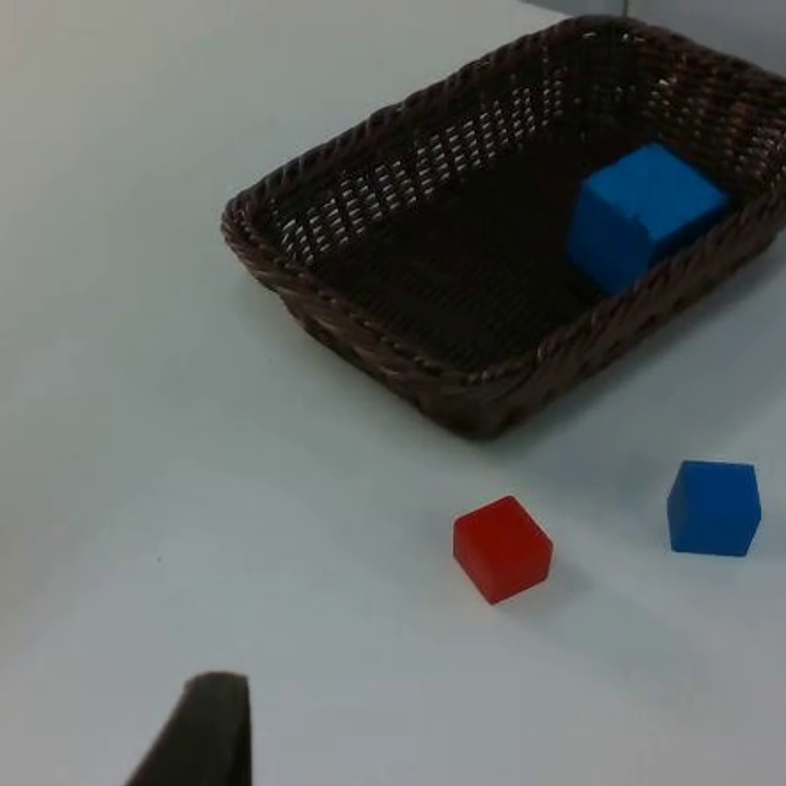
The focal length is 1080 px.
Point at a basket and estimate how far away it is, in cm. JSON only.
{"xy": [369, 326], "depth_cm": 47.1}
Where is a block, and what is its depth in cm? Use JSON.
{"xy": [643, 213], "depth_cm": 50.8}
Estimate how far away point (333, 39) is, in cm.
75.9
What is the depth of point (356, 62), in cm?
73.8
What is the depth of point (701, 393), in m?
0.522
